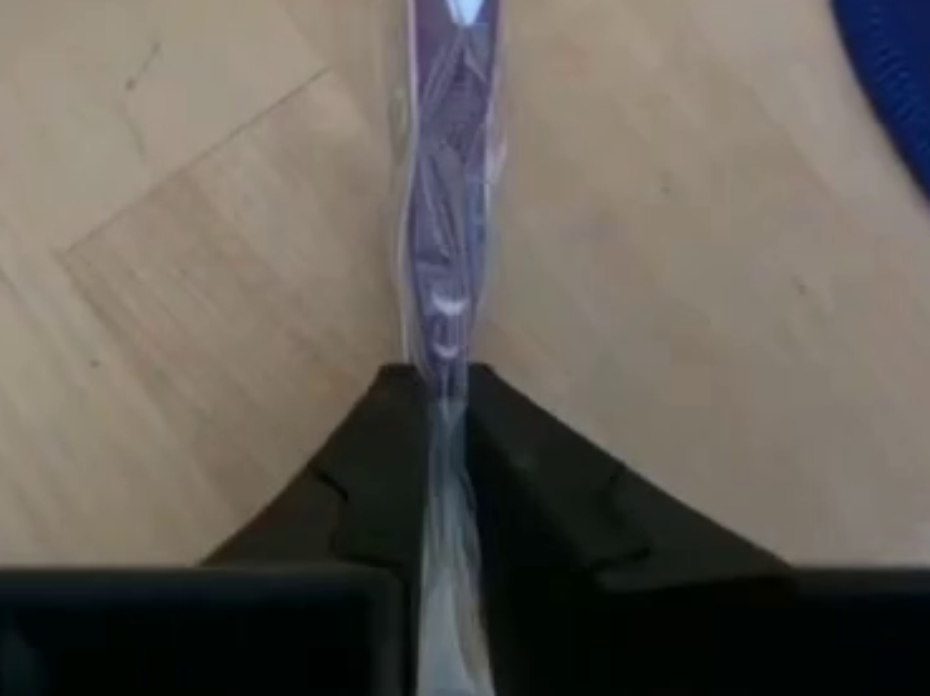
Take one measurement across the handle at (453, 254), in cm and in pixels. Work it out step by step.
Physical span ≈ 1.1 cm
Edge pixels: (404, 254), (485, 254)
Span in pixels = 485 − 404 = 81 px
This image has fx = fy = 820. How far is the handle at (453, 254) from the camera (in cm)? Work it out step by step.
Depth = focal length × physical span ÷ span in pixels = 820 × 1.1 ÷ 81 = 11.1 cm
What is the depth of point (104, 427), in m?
0.11
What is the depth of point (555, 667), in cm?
6.5
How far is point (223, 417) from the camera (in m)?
0.11
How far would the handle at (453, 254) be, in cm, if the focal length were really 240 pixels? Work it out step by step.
Depth = focal length × physical span ÷ span in pixels = 240 × 1.1 ÷ 81 = 3.3 cm
